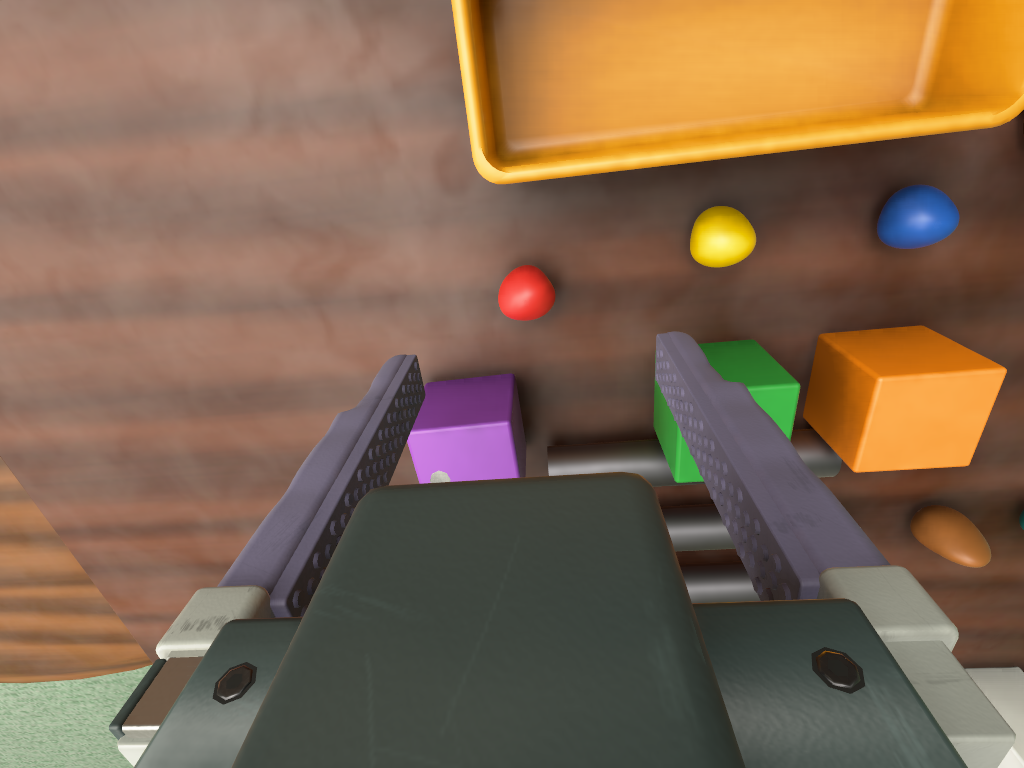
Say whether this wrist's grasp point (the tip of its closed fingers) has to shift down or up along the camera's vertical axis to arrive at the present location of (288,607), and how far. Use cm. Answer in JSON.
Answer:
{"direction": "down", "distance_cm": 4.4}

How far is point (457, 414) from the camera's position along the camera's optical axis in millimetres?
229

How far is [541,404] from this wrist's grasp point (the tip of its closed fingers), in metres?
0.10

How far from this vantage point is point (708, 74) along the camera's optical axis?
0.19 metres

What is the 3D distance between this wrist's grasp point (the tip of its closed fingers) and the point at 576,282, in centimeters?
8.4

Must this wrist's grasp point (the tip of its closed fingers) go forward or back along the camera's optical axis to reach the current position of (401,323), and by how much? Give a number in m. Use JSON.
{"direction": "forward", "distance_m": 0.083}

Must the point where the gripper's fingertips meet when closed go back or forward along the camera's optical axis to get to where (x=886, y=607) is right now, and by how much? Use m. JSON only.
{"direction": "back", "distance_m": 0.103}

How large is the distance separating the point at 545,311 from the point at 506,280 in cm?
2.3

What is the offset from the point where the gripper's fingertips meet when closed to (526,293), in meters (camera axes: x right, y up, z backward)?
(-0.002, 0.034, -0.047)

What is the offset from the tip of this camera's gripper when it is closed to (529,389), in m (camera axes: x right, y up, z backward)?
(0.001, -0.009, -0.098)

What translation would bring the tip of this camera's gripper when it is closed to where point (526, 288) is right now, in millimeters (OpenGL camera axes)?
(-2, 36, -47)

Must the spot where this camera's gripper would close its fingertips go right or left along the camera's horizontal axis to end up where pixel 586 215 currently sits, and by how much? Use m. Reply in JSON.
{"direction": "right", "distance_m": 0.026}

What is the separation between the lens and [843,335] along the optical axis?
0.24 metres

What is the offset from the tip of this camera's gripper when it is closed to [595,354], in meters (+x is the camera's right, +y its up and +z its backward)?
(0.036, 0.009, -0.086)

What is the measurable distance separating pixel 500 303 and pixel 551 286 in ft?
0.08

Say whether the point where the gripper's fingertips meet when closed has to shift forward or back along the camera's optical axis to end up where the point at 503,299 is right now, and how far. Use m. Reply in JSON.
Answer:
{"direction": "forward", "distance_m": 0.053}

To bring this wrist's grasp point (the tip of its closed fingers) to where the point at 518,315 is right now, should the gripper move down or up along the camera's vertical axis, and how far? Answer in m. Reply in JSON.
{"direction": "up", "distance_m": 0.025}

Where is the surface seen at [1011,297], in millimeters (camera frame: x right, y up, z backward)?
(238, 41, -231)

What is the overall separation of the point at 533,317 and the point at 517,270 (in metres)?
0.02

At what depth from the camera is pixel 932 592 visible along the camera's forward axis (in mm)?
325
